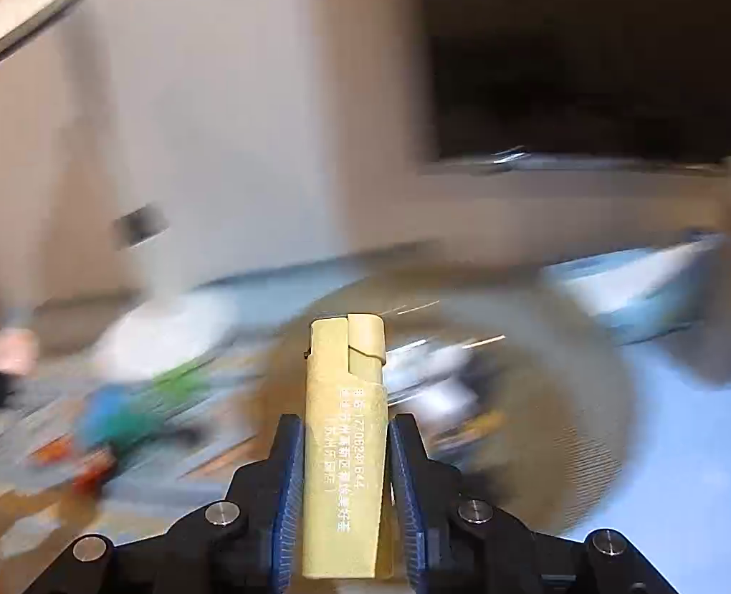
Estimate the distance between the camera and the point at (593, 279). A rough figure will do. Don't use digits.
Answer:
thirty-six centimetres
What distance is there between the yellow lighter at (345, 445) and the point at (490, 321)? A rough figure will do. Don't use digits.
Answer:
thirty centimetres
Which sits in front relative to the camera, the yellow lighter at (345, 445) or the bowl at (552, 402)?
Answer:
the yellow lighter
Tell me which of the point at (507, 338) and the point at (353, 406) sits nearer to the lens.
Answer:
the point at (353, 406)
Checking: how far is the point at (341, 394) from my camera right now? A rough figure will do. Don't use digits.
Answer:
twelve centimetres
